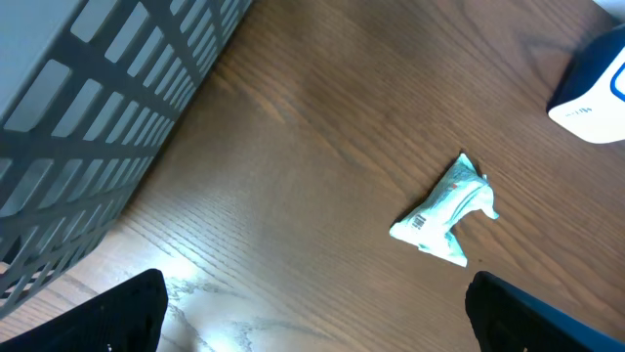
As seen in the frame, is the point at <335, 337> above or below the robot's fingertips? below
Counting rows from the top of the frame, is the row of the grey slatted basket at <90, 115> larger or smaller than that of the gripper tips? smaller
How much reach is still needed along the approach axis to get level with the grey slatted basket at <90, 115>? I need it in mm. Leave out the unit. 68
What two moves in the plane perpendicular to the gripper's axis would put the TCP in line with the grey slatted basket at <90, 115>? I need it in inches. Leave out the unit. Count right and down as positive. -4.0, -1.4
